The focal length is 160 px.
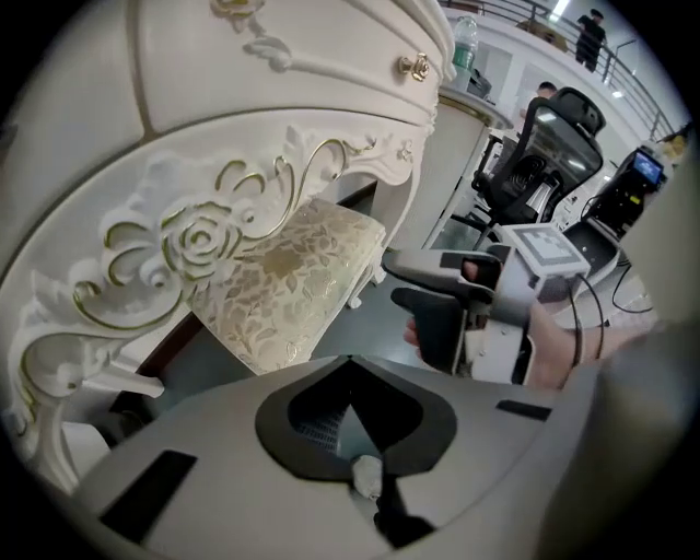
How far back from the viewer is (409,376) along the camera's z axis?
0.077 meters

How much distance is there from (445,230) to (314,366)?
1362 mm

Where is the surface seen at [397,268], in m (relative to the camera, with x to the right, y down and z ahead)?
(0.049, -0.012, 0.165)

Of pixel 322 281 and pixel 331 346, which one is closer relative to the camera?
pixel 322 281

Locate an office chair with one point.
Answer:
(547,143)

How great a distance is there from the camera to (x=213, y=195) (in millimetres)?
61

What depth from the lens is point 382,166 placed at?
0.181 metres

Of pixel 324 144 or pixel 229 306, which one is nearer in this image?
pixel 324 144

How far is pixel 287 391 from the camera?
6.3cm

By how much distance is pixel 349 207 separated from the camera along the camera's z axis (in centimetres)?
108.2

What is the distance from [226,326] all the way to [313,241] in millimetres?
177

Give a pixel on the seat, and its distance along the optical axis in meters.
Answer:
(290, 286), 0.212 meters

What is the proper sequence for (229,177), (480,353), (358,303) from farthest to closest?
(358,303), (480,353), (229,177)

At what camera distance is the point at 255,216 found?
0.287 feet

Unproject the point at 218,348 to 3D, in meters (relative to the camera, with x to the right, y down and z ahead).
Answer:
(-0.488, 0.255, 0.494)

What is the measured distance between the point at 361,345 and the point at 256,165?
62.6cm

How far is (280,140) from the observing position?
0.243ft

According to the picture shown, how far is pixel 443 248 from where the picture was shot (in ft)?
3.293

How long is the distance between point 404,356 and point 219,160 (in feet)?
2.346
